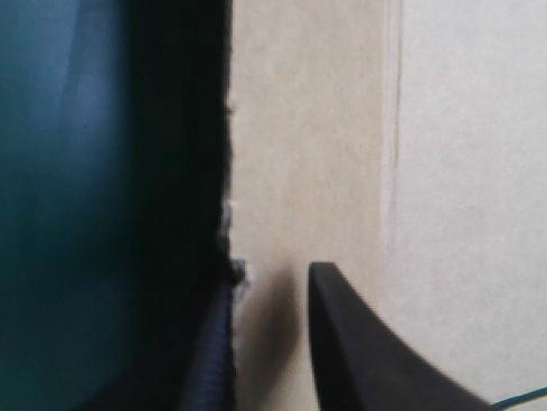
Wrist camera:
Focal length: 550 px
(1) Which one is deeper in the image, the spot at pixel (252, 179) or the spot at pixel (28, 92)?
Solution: the spot at pixel (28, 92)
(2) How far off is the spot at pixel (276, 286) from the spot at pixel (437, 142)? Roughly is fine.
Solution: roughly 11 cm
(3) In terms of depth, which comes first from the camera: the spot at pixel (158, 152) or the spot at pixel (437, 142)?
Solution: the spot at pixel (158, 152)
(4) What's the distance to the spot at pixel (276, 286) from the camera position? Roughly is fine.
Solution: roughly 12 cm
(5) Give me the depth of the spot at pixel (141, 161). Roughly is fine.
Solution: roughly 16 cm
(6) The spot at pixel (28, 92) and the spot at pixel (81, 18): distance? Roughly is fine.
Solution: roughly 2 cm
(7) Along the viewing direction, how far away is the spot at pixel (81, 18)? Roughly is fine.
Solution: roughly 14 cm
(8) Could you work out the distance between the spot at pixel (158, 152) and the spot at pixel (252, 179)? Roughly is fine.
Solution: roughly 6 cm
